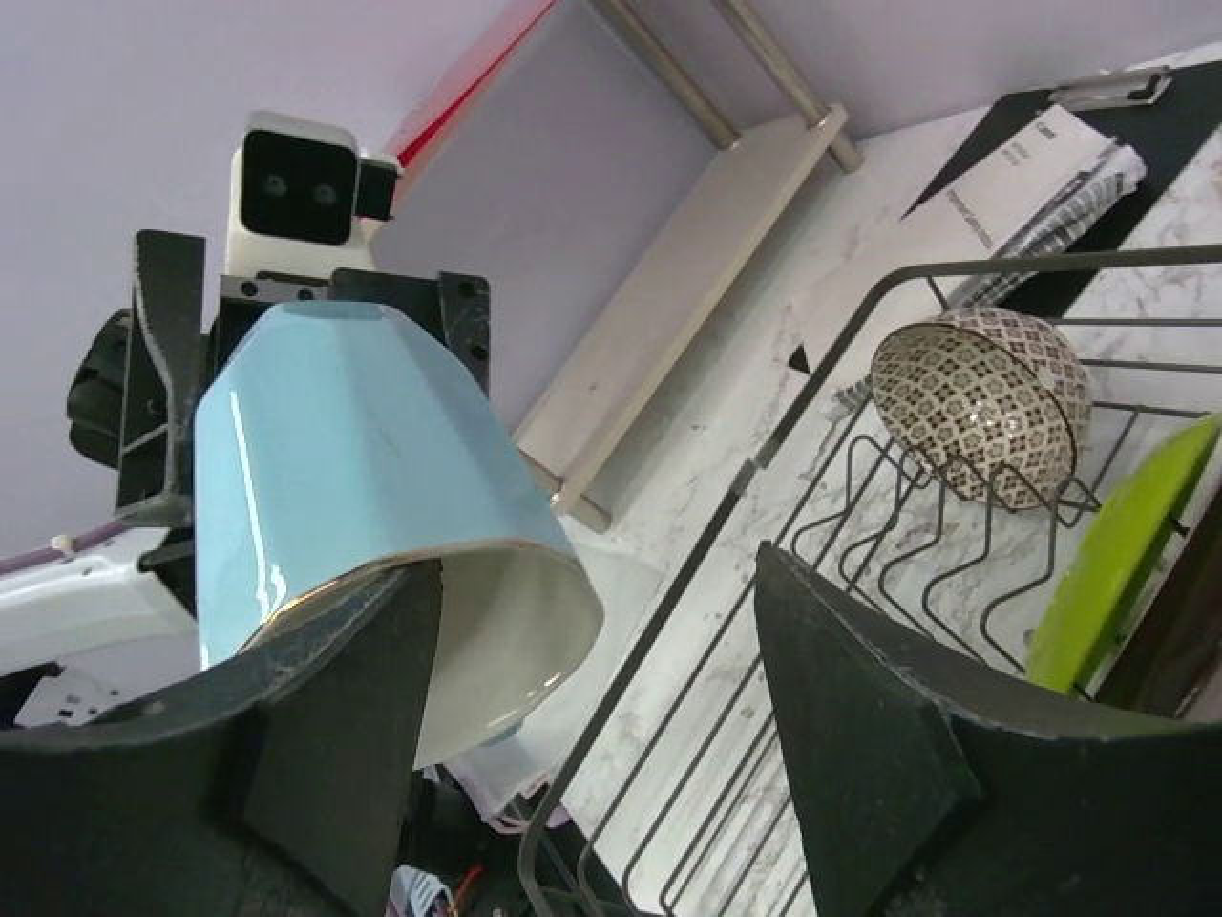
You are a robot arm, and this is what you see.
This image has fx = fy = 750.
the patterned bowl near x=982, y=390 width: 4.5 inches
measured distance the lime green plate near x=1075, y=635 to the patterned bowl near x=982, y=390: 7.3 inches
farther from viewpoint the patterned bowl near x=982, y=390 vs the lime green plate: the patterned bowl
